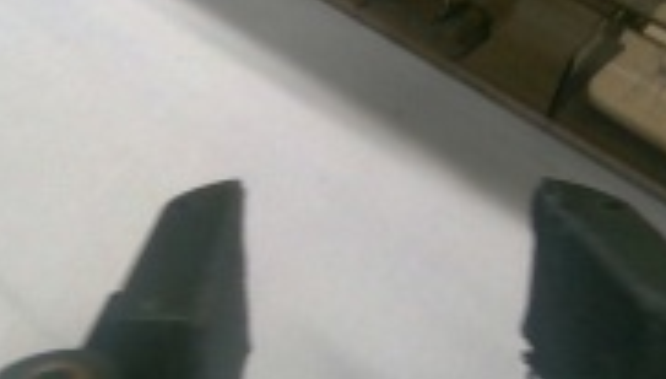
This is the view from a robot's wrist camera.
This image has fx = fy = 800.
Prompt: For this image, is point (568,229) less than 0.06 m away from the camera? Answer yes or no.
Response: no

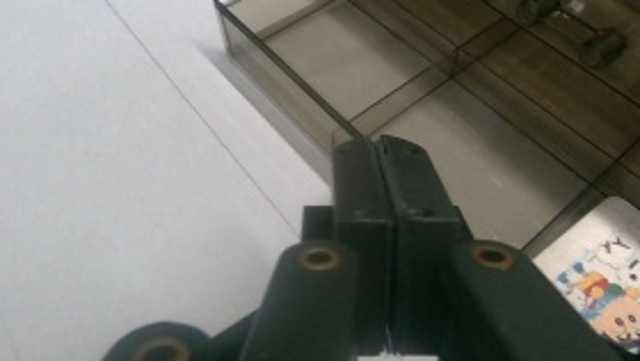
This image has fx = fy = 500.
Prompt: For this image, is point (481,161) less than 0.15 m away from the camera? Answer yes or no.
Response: no

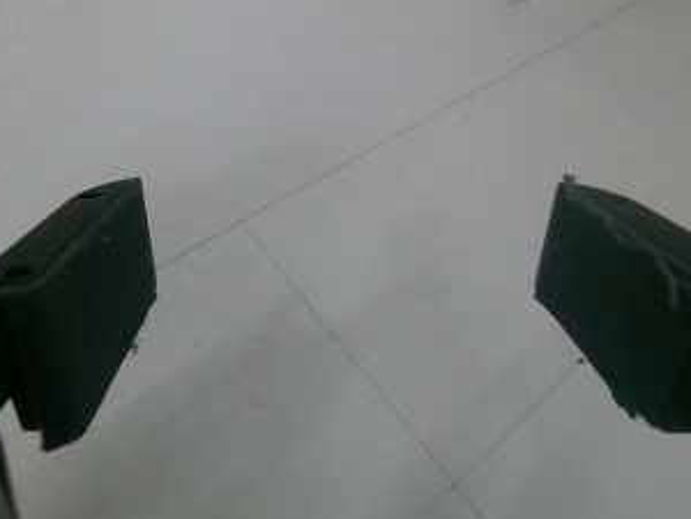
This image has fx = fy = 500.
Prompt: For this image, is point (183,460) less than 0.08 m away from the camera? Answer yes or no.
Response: no

